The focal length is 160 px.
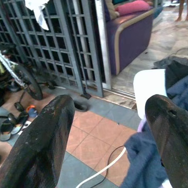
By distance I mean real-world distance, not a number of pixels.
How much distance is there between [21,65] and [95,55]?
2.060 ft

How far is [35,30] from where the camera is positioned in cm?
131.1

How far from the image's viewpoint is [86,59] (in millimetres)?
1200

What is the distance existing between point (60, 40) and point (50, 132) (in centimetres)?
126.2

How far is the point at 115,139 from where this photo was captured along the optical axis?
1000mm

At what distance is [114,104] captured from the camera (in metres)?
1.226

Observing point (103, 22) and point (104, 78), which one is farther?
point (104, 78)

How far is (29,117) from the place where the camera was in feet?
4.149

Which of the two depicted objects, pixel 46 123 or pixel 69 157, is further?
pixel 69 157

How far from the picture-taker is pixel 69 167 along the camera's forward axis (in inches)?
36.19

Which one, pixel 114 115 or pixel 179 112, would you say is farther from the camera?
pixel 114 115

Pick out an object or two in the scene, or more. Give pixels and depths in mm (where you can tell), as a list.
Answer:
- purple sofa (133, 29)
- bicycle (13, 72): 1392 mm

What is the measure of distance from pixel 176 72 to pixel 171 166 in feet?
1.264

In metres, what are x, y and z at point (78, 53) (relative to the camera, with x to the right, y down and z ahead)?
(-0.115, -0.306, 1.188)

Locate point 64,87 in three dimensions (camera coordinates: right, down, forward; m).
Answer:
(-0.274, -0.061, 1.490)

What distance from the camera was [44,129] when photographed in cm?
6.5

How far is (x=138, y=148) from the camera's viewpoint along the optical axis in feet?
0.877
